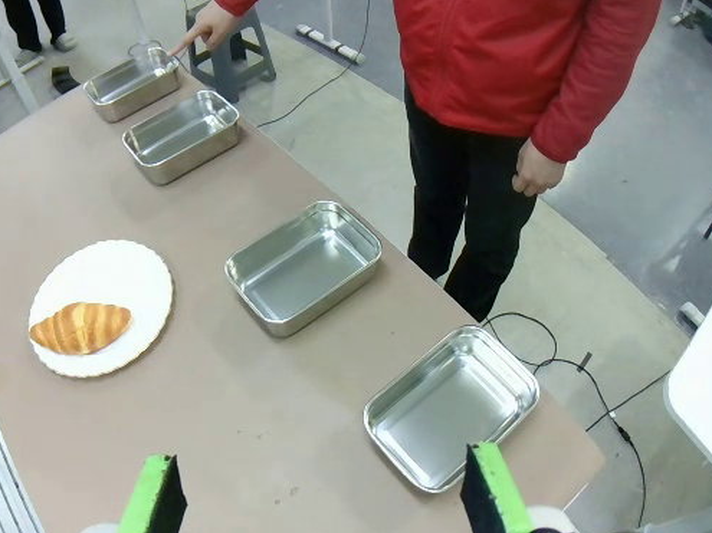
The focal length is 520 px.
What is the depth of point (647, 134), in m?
1.997
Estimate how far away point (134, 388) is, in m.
0.644
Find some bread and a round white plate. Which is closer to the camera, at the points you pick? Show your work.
Bread: at (82, 329), depth ≈ 64.7 cm
Round white plate: at (117, 272), depth ≈ 73.3 cm
Compare the depths: 64.7 < 73.3
Answer: bread
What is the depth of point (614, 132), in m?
2.015
